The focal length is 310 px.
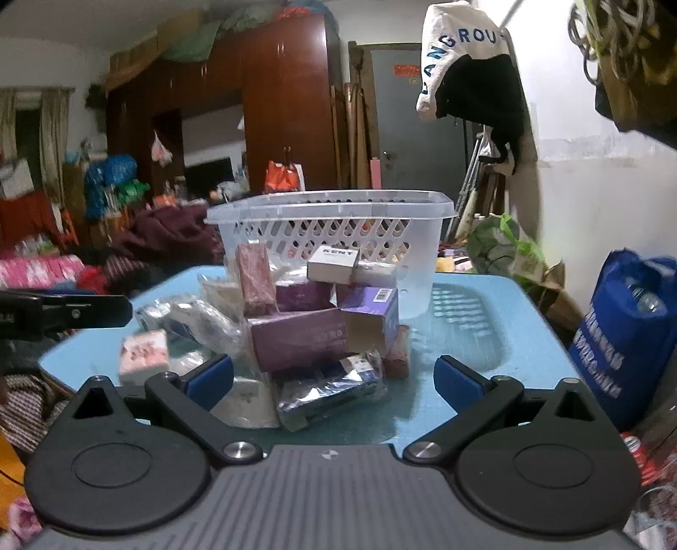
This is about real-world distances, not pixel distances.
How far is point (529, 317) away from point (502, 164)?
1229 millimetres

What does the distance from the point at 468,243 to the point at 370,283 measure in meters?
0.773

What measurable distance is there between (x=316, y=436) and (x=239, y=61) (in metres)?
3.050

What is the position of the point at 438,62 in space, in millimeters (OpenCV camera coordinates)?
(410, -890, 994)

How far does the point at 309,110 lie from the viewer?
230.5 cm

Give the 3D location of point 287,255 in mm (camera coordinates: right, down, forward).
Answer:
(-54, -32, 347)

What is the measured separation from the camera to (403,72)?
2.300 meters

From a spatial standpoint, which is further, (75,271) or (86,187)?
(86,187)

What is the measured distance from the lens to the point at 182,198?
2980 millimetres

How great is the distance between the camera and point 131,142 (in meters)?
2.716

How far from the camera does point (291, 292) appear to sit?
27.7 centimetres

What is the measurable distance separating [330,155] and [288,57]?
98.3 centimetres

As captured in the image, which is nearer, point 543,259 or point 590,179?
point 590,179

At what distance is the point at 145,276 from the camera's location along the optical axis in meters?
0.978

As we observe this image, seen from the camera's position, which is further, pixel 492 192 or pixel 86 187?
pixel 86 187

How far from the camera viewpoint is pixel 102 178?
8.252 ft

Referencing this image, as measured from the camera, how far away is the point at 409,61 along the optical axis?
224.6 centimetres

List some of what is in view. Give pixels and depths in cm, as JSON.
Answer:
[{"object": "desk", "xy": [486, 338], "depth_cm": 30.0}]
